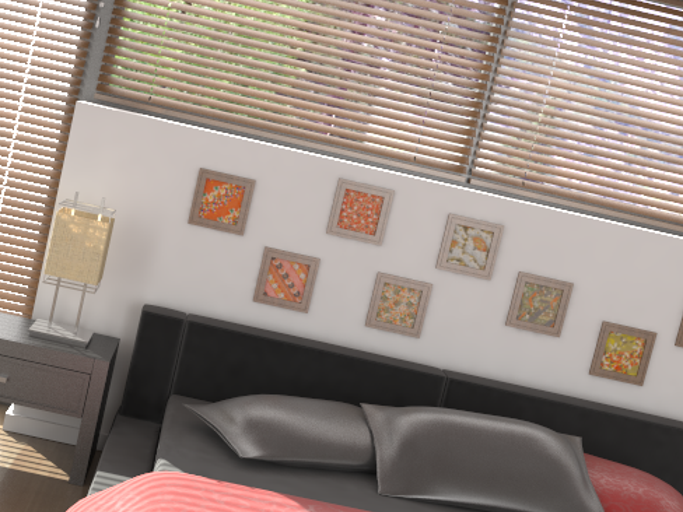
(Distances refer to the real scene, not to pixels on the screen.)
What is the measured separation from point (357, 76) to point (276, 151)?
50 centimetres

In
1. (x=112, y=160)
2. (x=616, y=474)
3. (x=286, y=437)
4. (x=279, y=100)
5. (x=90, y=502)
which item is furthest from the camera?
(x=279, y=100)

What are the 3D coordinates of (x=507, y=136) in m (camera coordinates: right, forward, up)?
(0.62, 4.75, 0.45)

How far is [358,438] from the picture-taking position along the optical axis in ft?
12.4

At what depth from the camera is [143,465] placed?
3736 mm

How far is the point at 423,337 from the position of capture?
14.7ft

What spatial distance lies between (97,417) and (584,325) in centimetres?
177

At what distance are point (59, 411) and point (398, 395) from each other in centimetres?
116

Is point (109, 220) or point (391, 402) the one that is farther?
point (391, 402)

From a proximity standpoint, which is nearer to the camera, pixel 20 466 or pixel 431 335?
pixel 20 466

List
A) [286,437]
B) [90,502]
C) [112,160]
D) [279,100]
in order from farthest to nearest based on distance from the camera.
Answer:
[279,100] → [112,160] → [286,437] → [90,502]

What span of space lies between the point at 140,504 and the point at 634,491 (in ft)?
5.46

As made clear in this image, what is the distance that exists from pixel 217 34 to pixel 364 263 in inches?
39.7

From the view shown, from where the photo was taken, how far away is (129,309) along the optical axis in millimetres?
4361

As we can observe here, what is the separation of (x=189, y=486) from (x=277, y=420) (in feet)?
1.91

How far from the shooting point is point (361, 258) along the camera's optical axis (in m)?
4.41

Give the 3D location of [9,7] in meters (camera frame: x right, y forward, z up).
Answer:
(-1.21, 4.46, 0.91)

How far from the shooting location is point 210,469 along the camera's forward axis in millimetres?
3448

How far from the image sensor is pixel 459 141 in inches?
184

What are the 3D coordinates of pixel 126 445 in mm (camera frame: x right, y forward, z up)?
(-681, 3891, -602)

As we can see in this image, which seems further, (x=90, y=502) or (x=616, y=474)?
(x=616, y=474)

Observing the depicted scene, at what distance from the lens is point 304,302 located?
14.5ft

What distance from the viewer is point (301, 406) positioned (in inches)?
151
